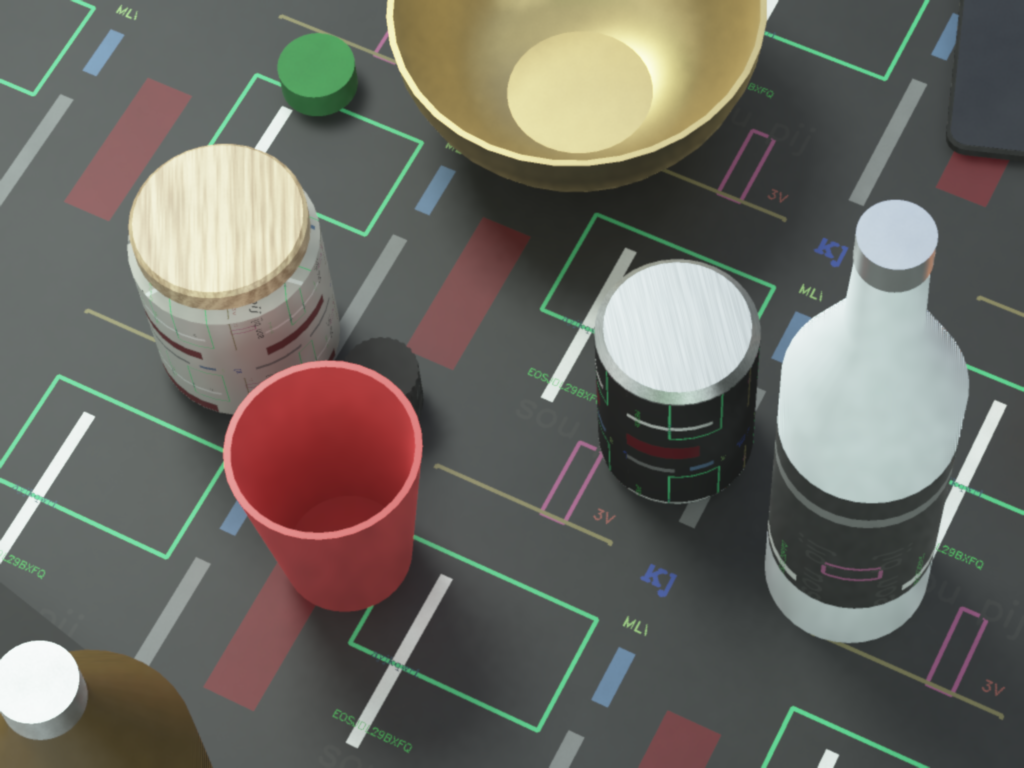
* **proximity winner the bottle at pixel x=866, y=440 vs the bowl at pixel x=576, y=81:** the bottle
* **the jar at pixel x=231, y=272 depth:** 1.2 metres
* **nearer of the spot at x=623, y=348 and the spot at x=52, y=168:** the spot at x=623, y=348
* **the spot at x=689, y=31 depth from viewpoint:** 1.4 metres
